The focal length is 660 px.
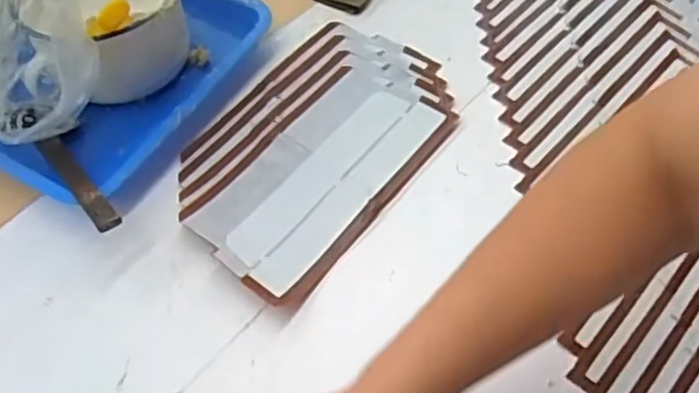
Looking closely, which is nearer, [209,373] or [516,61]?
[209,373]

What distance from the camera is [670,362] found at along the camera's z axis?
1.538 ft

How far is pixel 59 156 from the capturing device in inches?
22.41

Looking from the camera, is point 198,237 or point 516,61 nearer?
point 198,237

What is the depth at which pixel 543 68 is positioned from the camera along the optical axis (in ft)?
2.129

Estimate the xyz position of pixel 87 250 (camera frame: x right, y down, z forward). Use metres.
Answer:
(-0.213, 0.044, 0.540)

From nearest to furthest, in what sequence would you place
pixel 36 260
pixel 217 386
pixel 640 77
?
1. pixel 217 386
2. pixel 36 260
3. pixel 640 77

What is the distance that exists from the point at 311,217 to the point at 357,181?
0.174 ft

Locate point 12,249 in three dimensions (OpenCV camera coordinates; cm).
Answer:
(-27.3, 4.3, 53.8)

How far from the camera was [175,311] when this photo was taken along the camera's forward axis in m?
0.507

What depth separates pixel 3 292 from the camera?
0.517m

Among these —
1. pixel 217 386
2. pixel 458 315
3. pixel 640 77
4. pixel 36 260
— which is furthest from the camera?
pixel 640 77

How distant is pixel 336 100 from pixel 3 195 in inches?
11.90

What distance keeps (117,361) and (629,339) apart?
37.3 cm

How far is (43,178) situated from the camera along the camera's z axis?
55.2cm

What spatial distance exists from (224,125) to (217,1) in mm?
153

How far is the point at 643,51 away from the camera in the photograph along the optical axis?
65.1 cm

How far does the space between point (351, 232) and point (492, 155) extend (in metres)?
0.152

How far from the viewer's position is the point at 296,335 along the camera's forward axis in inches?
19.44

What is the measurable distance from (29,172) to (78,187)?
59mm

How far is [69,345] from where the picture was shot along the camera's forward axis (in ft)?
1.625

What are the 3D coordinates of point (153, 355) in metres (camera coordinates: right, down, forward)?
(-0.144, 0.117, 0.489)
